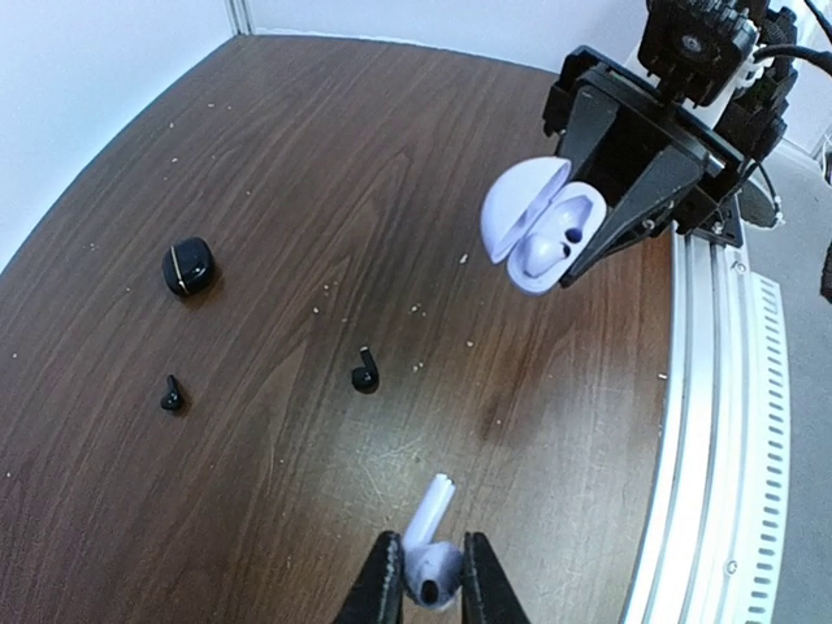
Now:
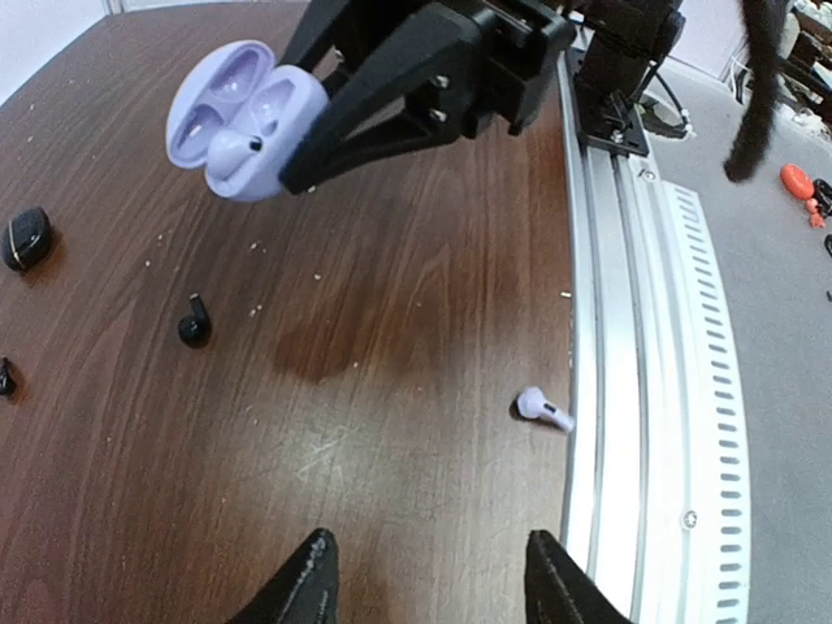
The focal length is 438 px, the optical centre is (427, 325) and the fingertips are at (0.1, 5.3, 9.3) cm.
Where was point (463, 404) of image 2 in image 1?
[577, 461]
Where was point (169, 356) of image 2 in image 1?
[341, 398]
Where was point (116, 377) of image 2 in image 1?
[289, 409]
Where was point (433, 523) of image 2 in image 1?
[544, 549]
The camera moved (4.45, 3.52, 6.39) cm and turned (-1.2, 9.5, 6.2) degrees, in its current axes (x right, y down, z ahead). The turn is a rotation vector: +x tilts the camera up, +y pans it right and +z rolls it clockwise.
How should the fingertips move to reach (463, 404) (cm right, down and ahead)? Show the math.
Same point in image 1: (577, 461)
Lens distortion: too large to triangulate
Depth by eye ≈ 22.5 cm
Right of the camera = (x - centre x) · depth / focal length = (463 - 427) · 22.5 / 438 = 1.8 cm
Down from the camera = (y - centre y) · depth / focal length = (404 - 325) · 22.5 / 438 = 4.1 cm
From the fingertips = (right, down, depth) - fingertips = (1.8, 4.1, 22.5) - (0.1, 5.3, 9.3) = (1.7, -1.2, 13.2) cm
Would the fingertips close on that exact spot? no
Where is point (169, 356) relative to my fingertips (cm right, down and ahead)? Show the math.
Same point in image 1: (341, 398)
Lens distortion: too large to triangulate
Depth by eye ≈ 22.0 cm
Right of the camera ≈ -14.7 cm
Down from the camera ≈ 1.8 cm
From the fingertips = (right, down, depth) - fingertips = (-14.7, 1.8, 22.0) - (0.1, 5.3, 9.3) = (-14.8, -3.5, 12.7) cm
Would the fingertips close on that exact spot? no
